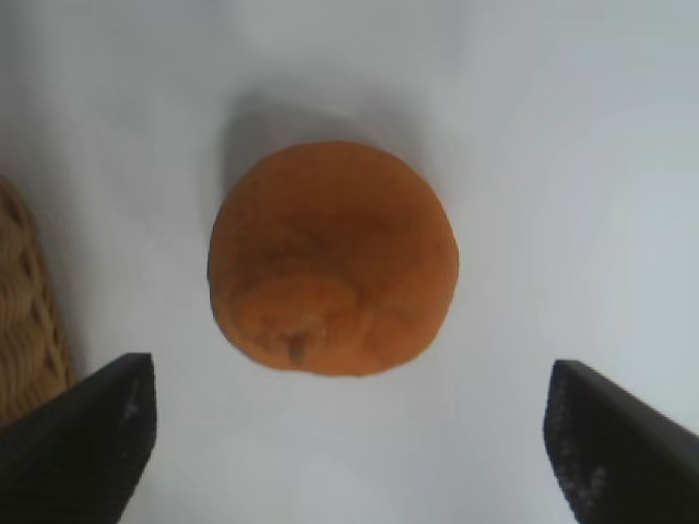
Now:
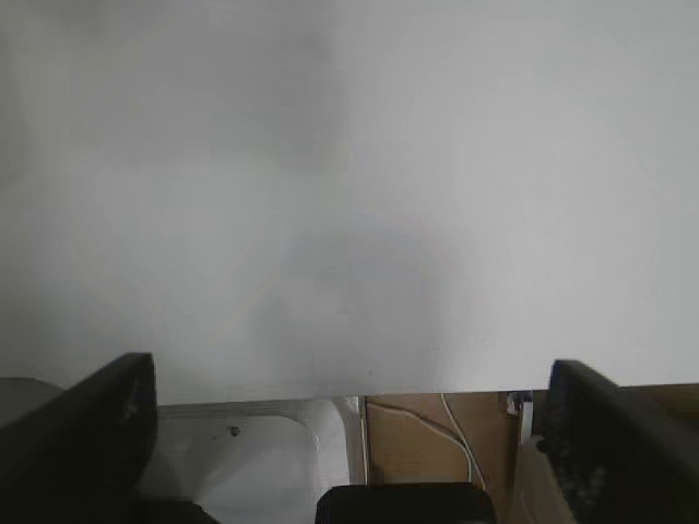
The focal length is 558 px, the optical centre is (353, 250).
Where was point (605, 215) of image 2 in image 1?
out of view
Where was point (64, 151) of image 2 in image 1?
out of view
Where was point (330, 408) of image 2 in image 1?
out of view
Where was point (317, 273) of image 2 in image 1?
out of view
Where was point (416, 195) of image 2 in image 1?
out of view
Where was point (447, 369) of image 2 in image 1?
out of view
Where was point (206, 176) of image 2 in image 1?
out of view
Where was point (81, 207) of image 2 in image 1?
out of view
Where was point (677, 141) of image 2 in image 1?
out of view
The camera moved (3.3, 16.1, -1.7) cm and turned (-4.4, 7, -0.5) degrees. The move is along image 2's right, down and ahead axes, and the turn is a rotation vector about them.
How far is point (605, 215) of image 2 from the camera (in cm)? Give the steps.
Match in image 1: out of view, so can't triangulate
Estimated depth ≈ 28.0 cm
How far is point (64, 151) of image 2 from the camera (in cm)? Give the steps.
Match in image 1: out of view, so can't triangulate
Estimated depth ≈ 27.8 cm
